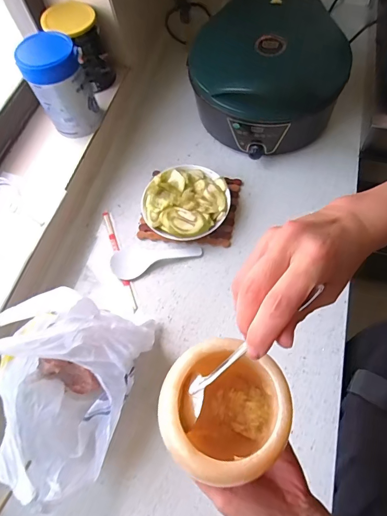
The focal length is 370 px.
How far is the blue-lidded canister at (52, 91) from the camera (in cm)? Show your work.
Endpoints: (34, 33), (88, 135)
Actual size ≈ 22.2 cm
Size in the image = √((88 − 34)² + (135 − 33)²) = 115 px
Distance from the camera = focal length × actual size ÷ size in the image = 370 × 22.2 ÷ 115 = 71.4 cm
